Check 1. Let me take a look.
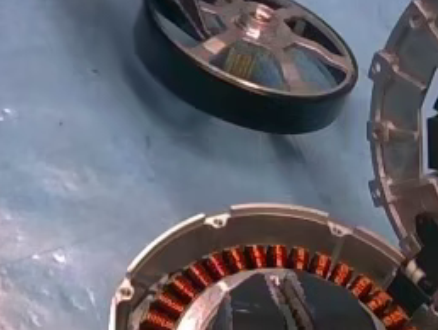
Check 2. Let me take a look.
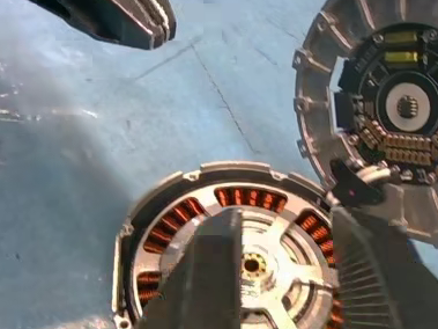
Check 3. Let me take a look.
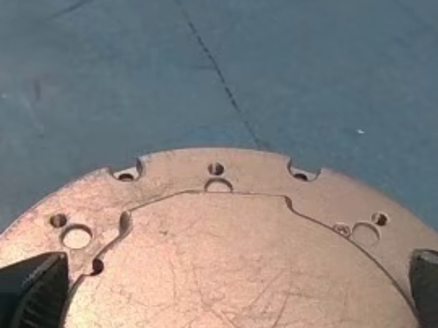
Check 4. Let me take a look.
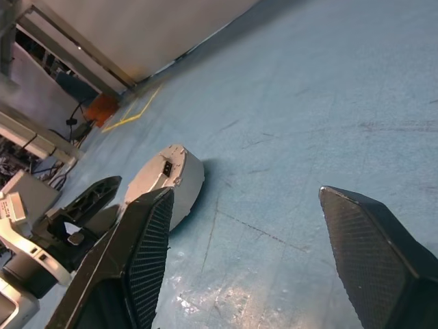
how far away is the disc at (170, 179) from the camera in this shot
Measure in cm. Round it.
25
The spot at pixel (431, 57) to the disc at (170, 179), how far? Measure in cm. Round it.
21
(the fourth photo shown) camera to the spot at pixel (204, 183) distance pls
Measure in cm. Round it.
27
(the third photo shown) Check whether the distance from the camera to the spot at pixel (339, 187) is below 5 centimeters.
No
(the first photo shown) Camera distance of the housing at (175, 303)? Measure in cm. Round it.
17
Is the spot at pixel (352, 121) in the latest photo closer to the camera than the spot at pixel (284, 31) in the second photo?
Yes
